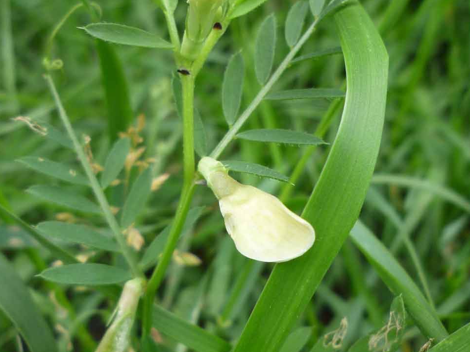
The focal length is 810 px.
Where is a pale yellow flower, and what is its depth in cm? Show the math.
Position in the image: (257, 218)
Edge pixels: (198, 166), (301, 255)
Size in the image = sqrt((301 - 198)**2 + (255 - 166)**2) = 136 px
Actual size ~ 2.3 cm
Depth = focal length * actual size / size in the image = 810 * 2.3 / 136 = 13.7 cm
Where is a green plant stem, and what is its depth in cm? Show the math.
Position in the image: (183, 198)
Edge pixels: (147, 333), (193, 76)
Size in the image = sqrt((193 - 147)**2 + (333 - 76)**2) = 261 px
Actual size ~ 4.9 cm
Depth = focal length * actual size / size in the image = 810 * 4.9 / 261 = 15.2 cm
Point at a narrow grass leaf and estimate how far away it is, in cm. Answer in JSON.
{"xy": [2, 291], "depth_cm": 18.0}
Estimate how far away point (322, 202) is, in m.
0.149
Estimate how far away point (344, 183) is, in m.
0.150
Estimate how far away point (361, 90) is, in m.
0.157
